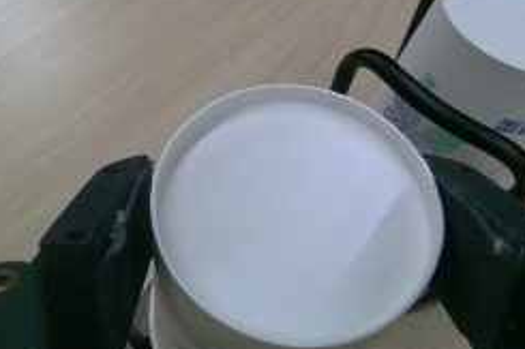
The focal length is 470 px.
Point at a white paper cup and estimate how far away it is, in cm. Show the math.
Location: (296, 202)
Edge pixels: (159, 250), (440, 250)
Size in the image = 440 − 159 = 281 px
Actual size ≈ 4.8 cm
Distance = focal length × actual size / size in the image = 470 × 4.8 / 281 = 8.0 cm
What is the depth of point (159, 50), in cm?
31.9
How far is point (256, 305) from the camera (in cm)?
7.5
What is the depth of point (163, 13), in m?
0.341
